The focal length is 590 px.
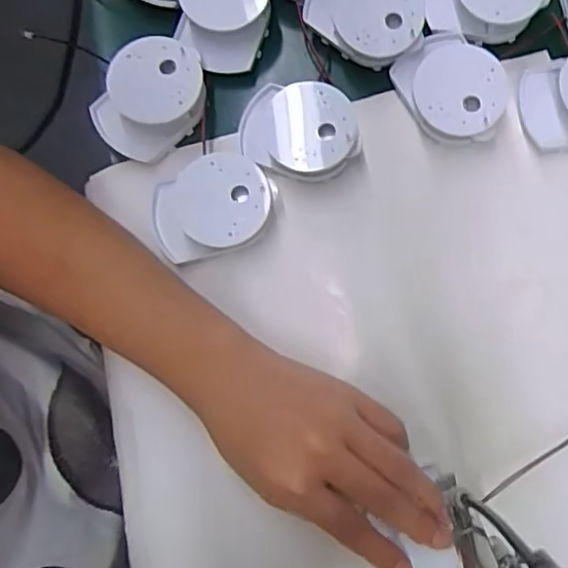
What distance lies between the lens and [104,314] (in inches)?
14.79

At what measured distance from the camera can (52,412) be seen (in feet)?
1.484

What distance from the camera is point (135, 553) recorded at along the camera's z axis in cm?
40.1

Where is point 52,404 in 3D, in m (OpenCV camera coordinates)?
(-0.166, 0.087, 0.457)

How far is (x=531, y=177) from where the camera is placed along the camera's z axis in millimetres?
403

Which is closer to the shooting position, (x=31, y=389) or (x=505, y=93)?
(x=505, y=93)

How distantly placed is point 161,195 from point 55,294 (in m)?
0.099

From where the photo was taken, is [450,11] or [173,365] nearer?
[173,365]

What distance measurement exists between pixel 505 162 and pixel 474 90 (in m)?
0.057

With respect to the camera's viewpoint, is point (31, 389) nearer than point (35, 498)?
No

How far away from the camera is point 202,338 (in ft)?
1.174

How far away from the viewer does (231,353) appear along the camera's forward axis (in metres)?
0.353

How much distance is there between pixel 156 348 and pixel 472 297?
0.703 feet

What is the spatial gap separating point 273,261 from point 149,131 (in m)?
0.125

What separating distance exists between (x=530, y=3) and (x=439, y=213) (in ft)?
0.524

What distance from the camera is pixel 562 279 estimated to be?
39.0 centimetres

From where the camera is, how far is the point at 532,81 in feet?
1.329

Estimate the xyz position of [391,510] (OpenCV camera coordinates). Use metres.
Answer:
(0.061, 0.128, 0.332)

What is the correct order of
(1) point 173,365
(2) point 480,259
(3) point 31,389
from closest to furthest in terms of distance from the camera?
(1) point 173,365, (2) point 480,259, (3) point 31,389

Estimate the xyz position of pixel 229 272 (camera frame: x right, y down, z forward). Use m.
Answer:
(-0.037, -0.008, 0.422)

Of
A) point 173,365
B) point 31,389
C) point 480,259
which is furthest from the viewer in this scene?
point 31,389

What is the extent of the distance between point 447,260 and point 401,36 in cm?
15.9

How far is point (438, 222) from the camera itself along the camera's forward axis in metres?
0.419
